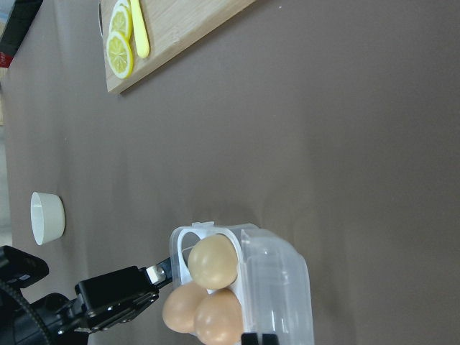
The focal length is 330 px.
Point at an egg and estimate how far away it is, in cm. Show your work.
Position in the image: (213, 258)
Endpoints: (204, 237), (221, 287)
Span in the image = sqrt((221 - 204)^2 + (287 - 237)^2) = 53 px
Physical span: about 4.2 cm
Depth = focal length * physical span / span in the image = 330 * 4.2 / 53 = 26.2 cm
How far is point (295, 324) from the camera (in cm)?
21.8
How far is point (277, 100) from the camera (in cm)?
27.3
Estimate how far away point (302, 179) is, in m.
0.259
